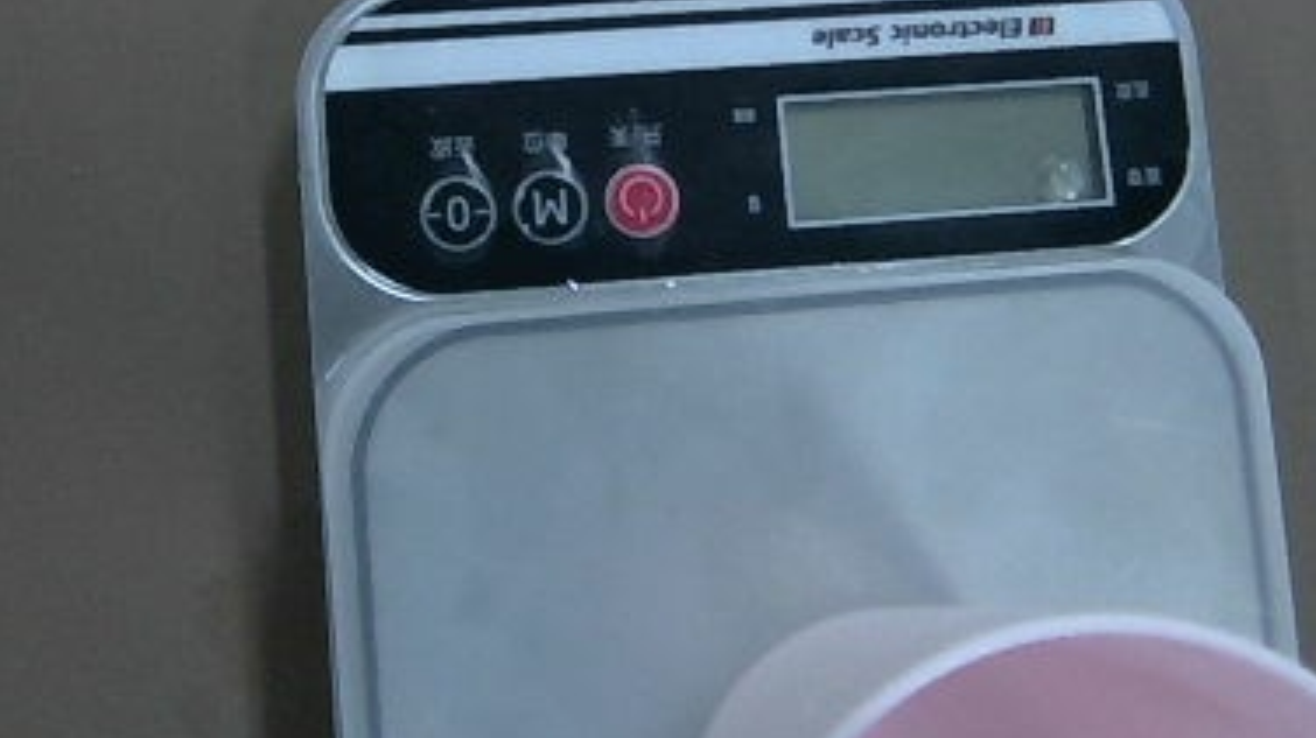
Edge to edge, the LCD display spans 2cm.
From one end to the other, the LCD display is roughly 5cm.
